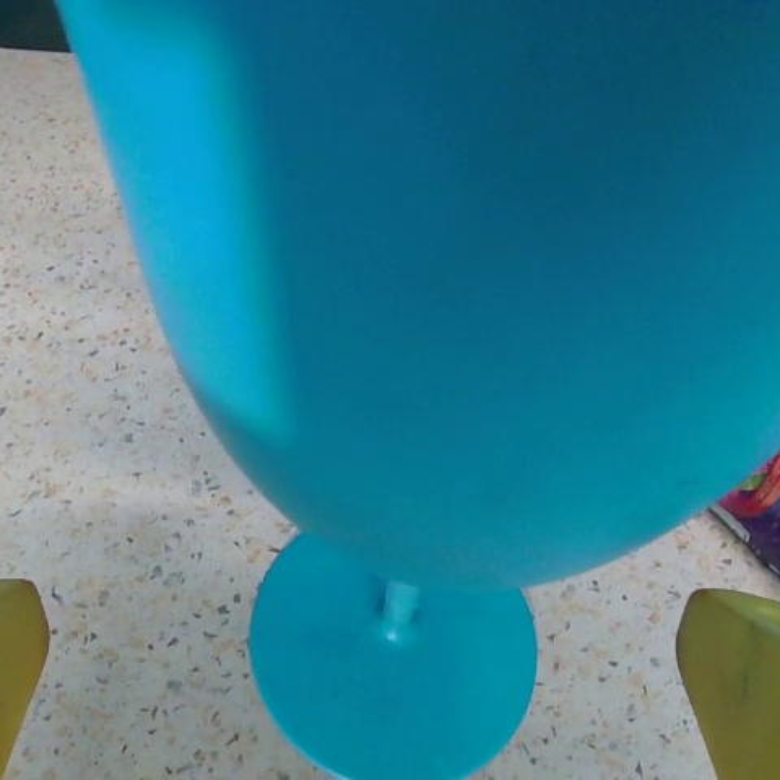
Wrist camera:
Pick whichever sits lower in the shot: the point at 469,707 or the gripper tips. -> In the shot, the point at 469,707 appears lower than the gripper tips.
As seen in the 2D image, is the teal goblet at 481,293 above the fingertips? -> Yes.
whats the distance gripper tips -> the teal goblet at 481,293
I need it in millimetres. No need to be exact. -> It's 66 millimeters.
